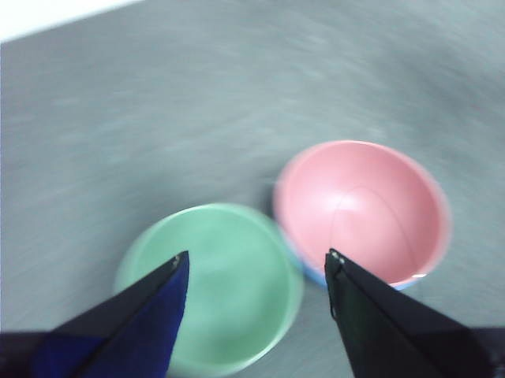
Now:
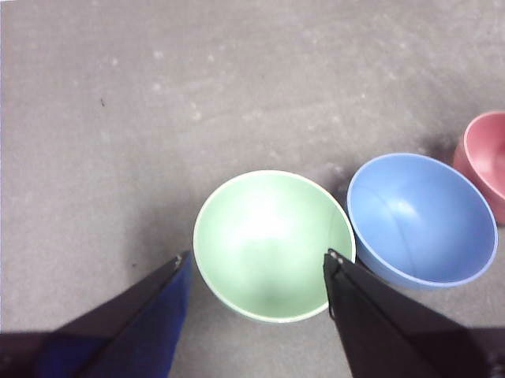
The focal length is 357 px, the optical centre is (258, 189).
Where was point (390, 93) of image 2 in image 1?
[317, 92]
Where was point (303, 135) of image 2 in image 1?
[236, 155]
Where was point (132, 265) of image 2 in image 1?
hidden
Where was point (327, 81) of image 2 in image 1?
[253, 93]
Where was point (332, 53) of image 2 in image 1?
[253, 63]
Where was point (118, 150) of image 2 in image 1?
[41, 213]
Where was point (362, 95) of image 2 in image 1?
[291, 101]
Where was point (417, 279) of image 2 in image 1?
hidden
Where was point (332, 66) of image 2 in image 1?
[255, 77]
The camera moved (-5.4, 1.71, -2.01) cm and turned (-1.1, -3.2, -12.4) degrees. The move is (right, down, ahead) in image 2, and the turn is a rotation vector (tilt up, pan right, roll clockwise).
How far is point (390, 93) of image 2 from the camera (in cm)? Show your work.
Match in image 1: (317, 92)
Lens distortion: small
Corrected for the turn = (317, 92) rotated by (1.1, 3.2, 12.4) degrees = (359, 101)
Shift in x = 359 - 390 = -31 px
Pixels from centre = 359 - 258 = 101 px
Depth = (focal length * move right - pixels from centre * move ahead) / shift = (357 * (-5.4) - 101 * (-2.01)) / (-31) = (-1927.8 - (-203.01)) / (-31) = -1724.79 / (-31) = 55.6 cm
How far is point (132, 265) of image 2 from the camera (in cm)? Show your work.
Match in image 1: hidden, so can't triangulate
Estimated depth: about 38.6 cm
